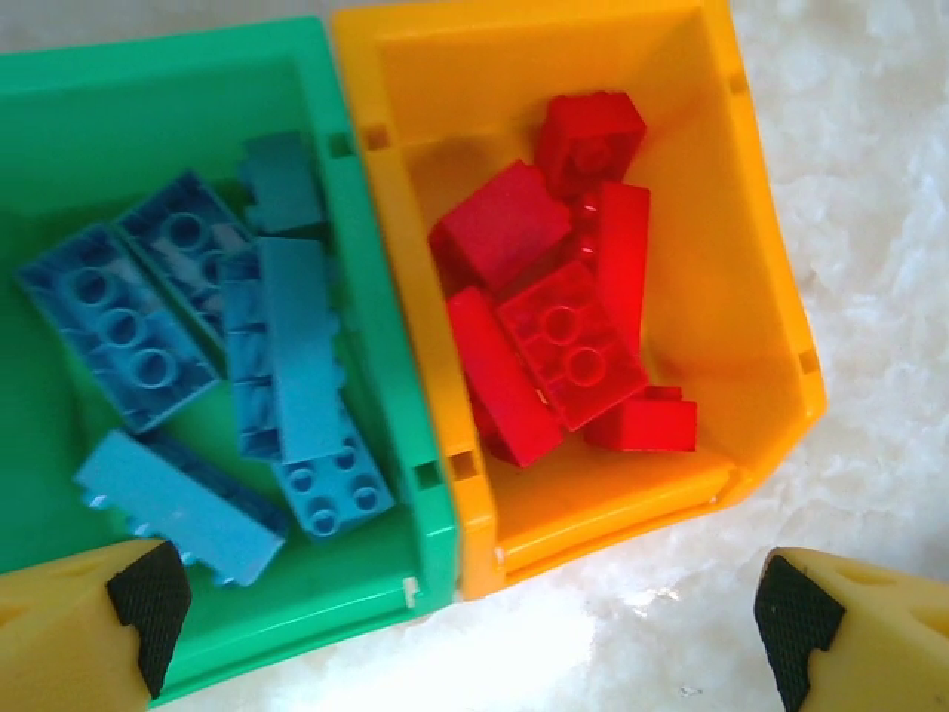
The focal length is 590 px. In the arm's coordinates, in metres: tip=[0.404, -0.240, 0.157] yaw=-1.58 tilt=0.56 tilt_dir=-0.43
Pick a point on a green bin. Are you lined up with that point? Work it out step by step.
Green bin: pixel (89, 89)
Going straight down, the gripper lands at: (413, 503)
Gap right in the image ≈ -0.080 m
Gap up in the image ≈ 0.102 m
Image right, in the arm's axes = (cos(yaw), sin(yaw)) = (cos(-1.58), sin(-1.58)) = (-0.009, -1.000)
Image up, in the arm's axes = (-sin(yaw), cos(yaw)) = (1.000, -0.009)
Move = gap right × image right + gap up × image up = -0.080 × (-0.009, -1.000) + 0.102 × (1.000, -0.009) = (0.103, 0.079) m
Goal = tip + move = (0.404, -0.240) + (0.103, 0.079) = (0.507, -0.161) m
Length of the move = √(0.103² + 0.079²) = 0.130 m
Lined up (within 0.02 m)? 0.130 ≥ 0.02, so no
